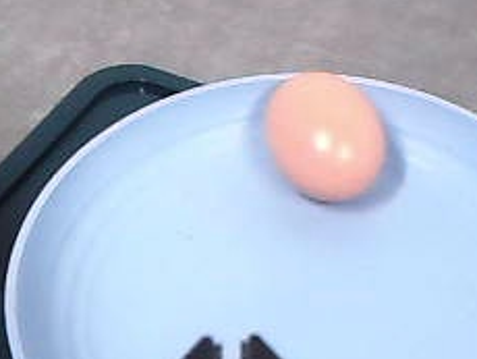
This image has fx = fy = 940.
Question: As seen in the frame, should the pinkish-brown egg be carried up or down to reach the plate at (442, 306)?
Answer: Down

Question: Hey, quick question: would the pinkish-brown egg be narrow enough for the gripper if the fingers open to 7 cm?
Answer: Yes

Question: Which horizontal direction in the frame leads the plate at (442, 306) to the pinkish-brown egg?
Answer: Left

